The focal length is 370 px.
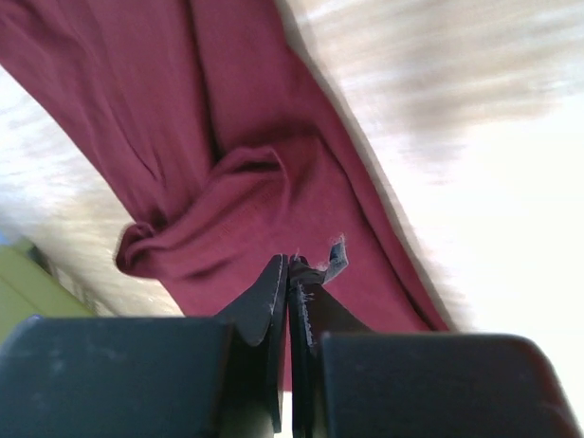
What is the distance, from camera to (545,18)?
12.2 cm

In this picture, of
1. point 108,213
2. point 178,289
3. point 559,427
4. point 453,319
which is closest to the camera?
point 559,427

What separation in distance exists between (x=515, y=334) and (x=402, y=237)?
0.083 meters

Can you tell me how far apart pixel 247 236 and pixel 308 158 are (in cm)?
6.6

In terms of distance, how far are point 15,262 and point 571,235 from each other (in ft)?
2.054

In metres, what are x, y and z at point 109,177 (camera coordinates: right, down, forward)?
(-0.149, -0.034, 0.303)

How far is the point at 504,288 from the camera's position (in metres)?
0.185

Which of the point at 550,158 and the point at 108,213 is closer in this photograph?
the point at 550,158

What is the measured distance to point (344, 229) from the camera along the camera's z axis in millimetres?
200

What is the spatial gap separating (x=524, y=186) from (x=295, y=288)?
11.4 cm

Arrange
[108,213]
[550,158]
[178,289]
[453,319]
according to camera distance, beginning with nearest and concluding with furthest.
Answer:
[550,158] < [453,319] < [178,289] < [108,213]

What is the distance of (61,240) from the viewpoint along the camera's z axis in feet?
1.580

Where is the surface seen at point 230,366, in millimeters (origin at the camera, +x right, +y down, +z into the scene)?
(-6, 15, 38)

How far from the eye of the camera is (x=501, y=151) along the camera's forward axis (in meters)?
0.151

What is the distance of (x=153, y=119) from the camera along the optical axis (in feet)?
0.780

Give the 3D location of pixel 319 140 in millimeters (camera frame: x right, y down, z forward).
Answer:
(14, -39, 186)

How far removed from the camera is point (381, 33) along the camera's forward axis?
15.1cm

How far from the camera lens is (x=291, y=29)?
169 millimetres

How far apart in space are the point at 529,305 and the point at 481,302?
0.022 m

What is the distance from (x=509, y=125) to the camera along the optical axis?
0.474 feet

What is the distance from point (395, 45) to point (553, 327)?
15.7 centimetres

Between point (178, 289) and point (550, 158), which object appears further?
point (178, 289)

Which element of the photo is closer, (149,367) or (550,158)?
(149,367)
